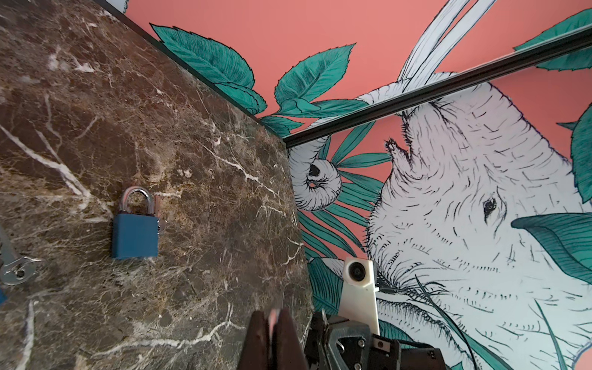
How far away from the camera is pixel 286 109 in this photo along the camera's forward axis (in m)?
0.690

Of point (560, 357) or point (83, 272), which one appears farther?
point (560, 357)

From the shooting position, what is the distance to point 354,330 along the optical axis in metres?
0.272

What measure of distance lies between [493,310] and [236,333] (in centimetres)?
62.1

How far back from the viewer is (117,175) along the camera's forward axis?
25.0 cm

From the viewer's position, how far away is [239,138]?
0.518 metres

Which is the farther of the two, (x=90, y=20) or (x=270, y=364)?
(x=90, y=20)

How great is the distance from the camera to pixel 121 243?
22.5 cm

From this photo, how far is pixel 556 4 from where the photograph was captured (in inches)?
21.71

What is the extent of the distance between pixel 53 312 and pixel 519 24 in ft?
2.875

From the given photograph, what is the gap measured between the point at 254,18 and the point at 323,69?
0.214 meters

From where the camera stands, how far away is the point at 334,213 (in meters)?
0.806

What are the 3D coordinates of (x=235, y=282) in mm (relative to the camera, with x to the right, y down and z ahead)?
(-98, 143, 398)

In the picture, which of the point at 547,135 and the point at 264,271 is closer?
the point at 264,271

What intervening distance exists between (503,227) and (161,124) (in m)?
0.777

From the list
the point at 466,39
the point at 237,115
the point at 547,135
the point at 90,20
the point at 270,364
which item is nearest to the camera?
the point at 270,364

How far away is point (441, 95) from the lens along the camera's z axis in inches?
29.03

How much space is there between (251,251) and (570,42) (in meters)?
0.870

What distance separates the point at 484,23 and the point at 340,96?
0.319 meters

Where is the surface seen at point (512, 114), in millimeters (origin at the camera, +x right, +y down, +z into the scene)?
(541, -167, 685)

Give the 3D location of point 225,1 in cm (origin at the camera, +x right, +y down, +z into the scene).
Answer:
(-10.4, -25.0, 35.8)

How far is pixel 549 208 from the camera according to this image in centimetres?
63.8

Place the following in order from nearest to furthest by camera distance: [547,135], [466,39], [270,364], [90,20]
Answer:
[270,364] < [90,20] < [466,39] < [547,135]
